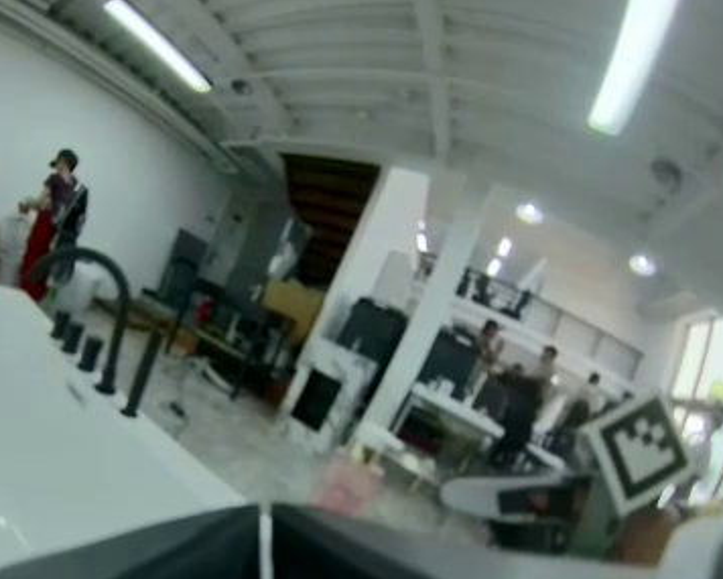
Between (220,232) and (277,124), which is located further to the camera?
(220,232)

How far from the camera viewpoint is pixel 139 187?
10.662ft

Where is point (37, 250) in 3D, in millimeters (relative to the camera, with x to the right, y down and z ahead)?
(-2443, -461, 1564)

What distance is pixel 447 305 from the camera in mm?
2634

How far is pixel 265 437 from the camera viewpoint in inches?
73.40

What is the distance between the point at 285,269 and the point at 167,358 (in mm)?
1727

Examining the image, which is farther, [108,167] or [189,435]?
[108,167]

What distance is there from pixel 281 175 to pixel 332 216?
1004 mm

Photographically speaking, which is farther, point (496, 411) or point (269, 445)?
point (496, 411)

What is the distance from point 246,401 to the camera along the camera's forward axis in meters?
2.36

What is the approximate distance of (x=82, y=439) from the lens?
1.304 ft

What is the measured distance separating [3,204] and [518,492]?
13.035 ft

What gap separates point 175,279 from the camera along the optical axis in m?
3.98

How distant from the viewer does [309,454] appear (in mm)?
1974

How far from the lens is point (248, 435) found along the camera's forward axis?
5.834ft

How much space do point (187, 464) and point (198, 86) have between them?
3230 millimetres

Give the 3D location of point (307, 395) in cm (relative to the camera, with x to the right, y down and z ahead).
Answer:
(-36.9, 76.8, 213.1)

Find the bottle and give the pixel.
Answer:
(342, 490)
